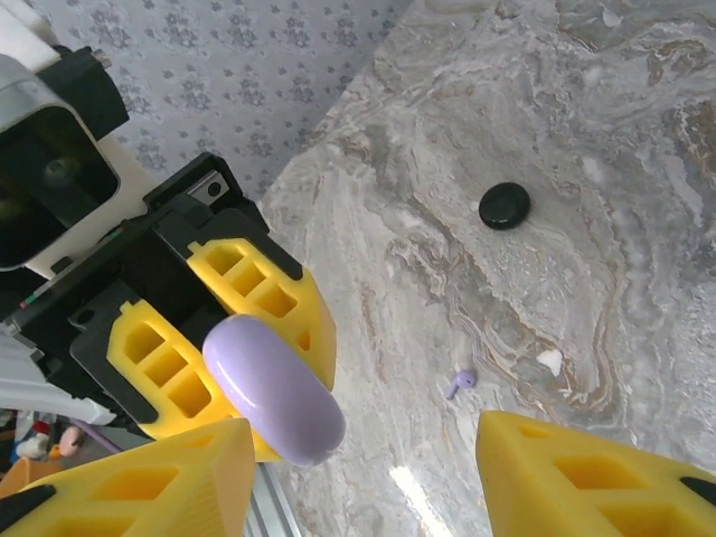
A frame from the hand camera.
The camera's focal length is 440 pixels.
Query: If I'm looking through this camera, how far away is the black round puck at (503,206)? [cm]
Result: Close to 41.6 cm.
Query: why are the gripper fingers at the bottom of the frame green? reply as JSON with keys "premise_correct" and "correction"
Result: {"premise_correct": false, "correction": "the gripper fingers are yellow, not green"}
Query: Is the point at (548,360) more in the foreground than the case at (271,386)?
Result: No
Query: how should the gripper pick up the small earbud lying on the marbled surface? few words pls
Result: gently, by its sides
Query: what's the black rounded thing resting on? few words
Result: the grey marbled surface
